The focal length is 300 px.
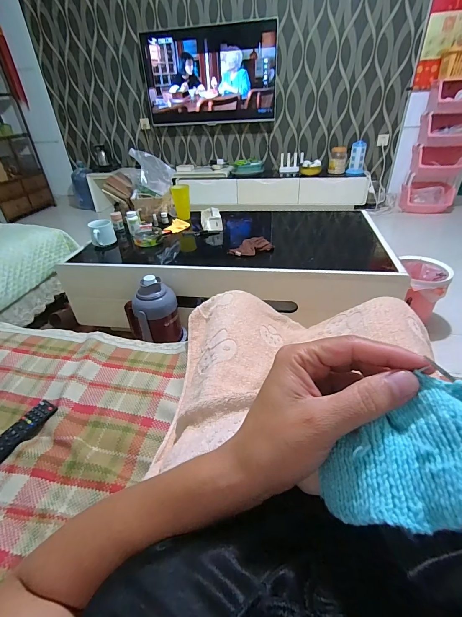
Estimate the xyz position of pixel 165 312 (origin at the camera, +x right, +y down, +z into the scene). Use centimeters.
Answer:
(-22.7, 1.5, 104.3)

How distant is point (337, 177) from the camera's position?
2452mm

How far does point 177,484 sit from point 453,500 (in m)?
0.153

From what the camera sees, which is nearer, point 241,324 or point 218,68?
point 241,324

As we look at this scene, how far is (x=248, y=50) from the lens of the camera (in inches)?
86.75

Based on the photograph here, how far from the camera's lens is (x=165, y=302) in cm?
103.5

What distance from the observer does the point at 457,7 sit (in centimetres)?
185.7

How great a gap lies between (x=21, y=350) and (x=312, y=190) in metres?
2.500

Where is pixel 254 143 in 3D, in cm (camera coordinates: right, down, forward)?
(20.1, -142.7, 259.1)

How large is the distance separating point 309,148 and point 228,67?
879mm

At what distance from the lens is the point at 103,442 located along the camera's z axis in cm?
51.6

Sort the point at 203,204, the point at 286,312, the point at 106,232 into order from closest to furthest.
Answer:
the point at 286,312 → the point at 106,232 → the point at 203,204

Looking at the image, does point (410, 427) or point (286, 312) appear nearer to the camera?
point (410, 427)

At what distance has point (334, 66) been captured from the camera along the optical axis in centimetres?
221.1

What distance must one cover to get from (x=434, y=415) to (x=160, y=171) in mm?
1593

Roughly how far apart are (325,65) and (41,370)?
2.738 metres

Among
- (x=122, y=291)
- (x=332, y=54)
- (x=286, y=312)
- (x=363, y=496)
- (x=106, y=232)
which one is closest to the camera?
(x=363, y=496)

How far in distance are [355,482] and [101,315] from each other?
138.0 centimetres

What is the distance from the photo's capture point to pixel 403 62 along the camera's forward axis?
2.062m

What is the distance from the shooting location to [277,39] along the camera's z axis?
2.143m

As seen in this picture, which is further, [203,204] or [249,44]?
[203,204]

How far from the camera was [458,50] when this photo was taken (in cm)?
186.0

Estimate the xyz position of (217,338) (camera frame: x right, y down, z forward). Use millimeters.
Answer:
(-26, 57, 581)
